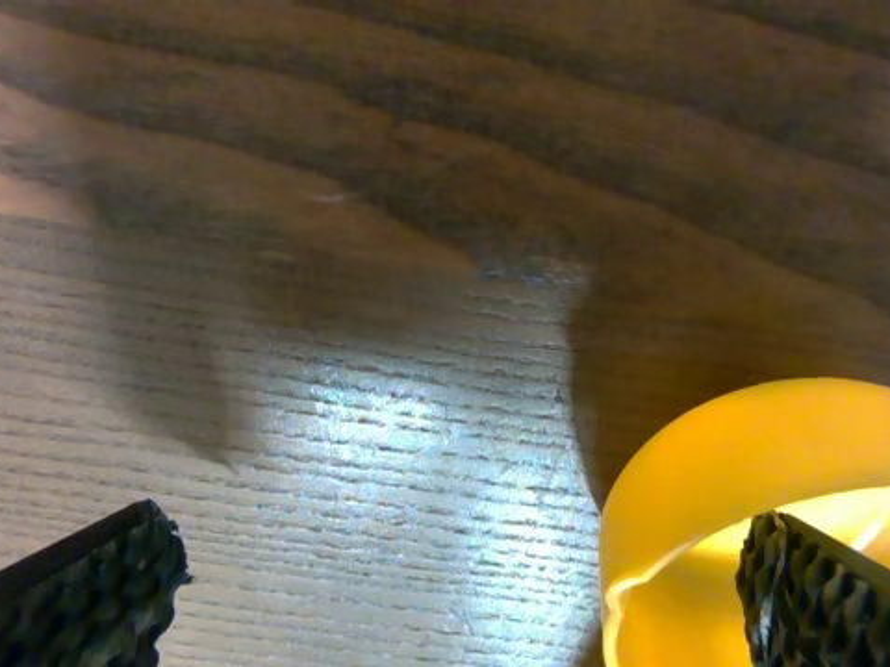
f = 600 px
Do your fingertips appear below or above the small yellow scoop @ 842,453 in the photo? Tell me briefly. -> The fingertips appear below the small yellow scoop @ 842,453 in the photo.
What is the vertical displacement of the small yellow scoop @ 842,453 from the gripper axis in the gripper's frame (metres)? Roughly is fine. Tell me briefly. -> Shift 0.03 m up to line up.
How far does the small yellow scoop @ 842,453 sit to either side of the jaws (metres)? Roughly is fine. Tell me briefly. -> Best guess: 0.05 m to the right.
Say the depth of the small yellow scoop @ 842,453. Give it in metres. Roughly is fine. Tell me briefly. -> 0.07 m from the camera.
